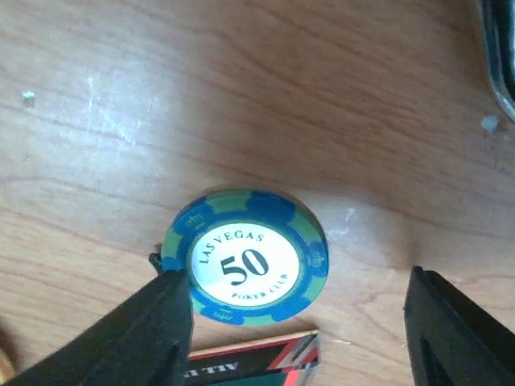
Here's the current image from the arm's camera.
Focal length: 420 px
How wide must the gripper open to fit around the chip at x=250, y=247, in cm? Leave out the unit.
4
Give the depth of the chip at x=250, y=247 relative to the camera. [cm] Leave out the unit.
9
